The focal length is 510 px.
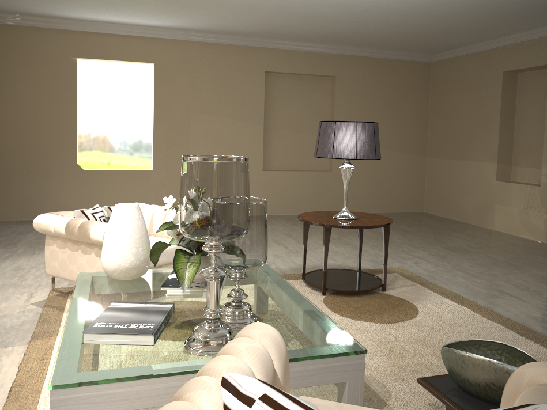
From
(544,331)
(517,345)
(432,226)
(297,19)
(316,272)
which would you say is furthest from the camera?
(432,226)

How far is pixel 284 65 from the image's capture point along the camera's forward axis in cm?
680

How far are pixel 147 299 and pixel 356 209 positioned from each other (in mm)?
3144

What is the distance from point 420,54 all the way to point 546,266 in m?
3.96

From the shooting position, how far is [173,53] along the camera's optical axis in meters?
6.36

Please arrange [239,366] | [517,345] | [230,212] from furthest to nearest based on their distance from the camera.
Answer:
[517,345]
[230,212]
[239,366]

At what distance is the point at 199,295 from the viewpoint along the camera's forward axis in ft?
7.87

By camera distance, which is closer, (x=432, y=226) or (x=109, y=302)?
(x=432, y=226)

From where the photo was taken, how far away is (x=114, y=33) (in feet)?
20.0

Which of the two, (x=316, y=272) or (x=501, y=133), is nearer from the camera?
(x=316, y=272)

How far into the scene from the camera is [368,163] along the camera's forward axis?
736 cm

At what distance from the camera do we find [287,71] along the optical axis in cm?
682

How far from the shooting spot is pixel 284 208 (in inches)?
278

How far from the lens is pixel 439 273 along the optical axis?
418cm

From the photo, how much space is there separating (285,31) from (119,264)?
4.46 meters

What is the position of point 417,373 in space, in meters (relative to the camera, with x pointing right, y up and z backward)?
(0.66, -0.76, -2.35)

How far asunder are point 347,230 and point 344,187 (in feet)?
8.04

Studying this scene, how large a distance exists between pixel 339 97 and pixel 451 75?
160 cm

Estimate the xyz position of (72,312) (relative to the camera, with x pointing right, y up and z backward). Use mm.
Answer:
(-2689, -1445, -6970)

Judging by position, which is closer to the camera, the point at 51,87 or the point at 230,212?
the point at 230,212

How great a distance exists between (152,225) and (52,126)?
3171mm

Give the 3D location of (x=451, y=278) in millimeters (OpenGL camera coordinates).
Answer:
(1403, -578, -4029)

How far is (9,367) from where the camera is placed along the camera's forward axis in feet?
7.72
